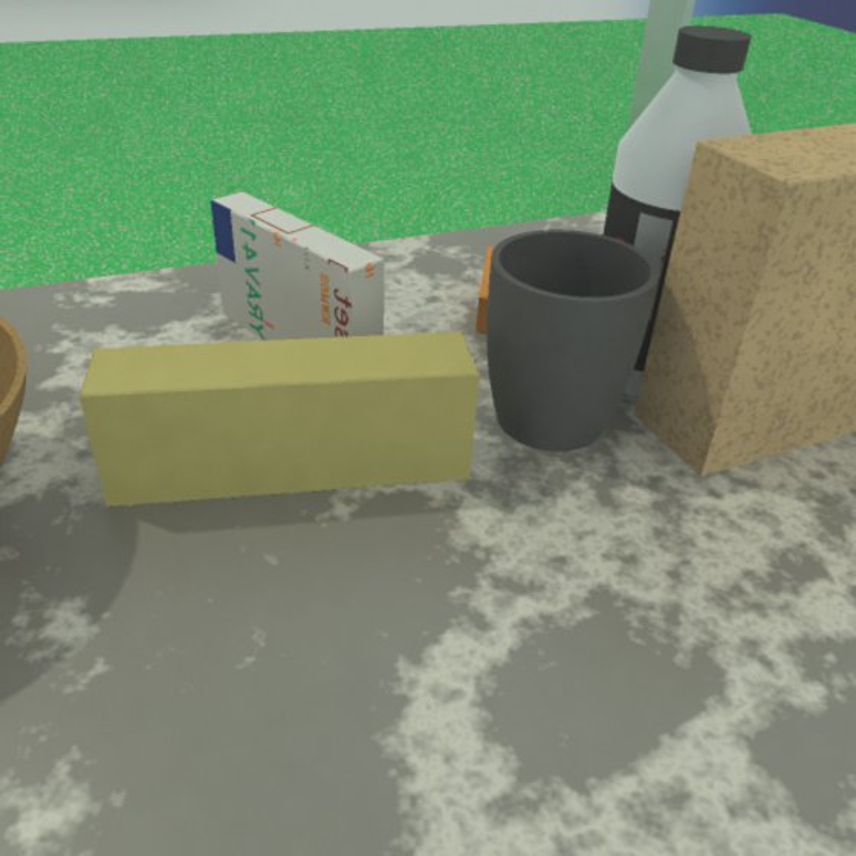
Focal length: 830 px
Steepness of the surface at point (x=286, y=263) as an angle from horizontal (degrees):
90
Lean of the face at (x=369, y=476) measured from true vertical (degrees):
0
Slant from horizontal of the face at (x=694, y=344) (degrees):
90
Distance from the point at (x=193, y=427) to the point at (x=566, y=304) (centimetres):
15
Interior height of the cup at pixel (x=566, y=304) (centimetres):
8
